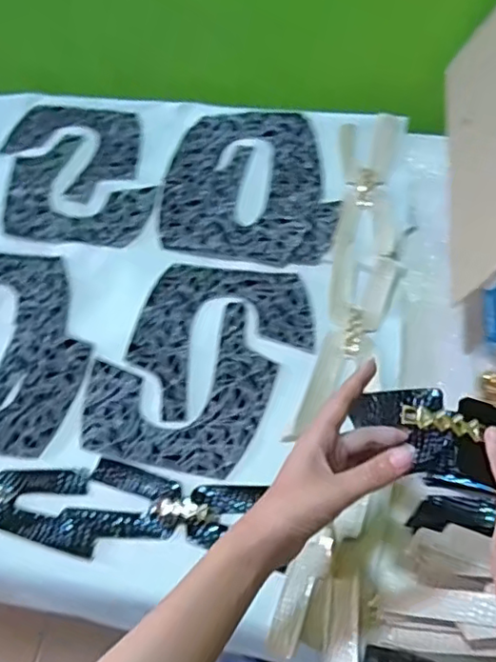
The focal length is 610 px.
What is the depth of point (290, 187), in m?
0.743
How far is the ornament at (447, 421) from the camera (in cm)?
38.5
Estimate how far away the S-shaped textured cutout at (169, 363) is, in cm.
63.3
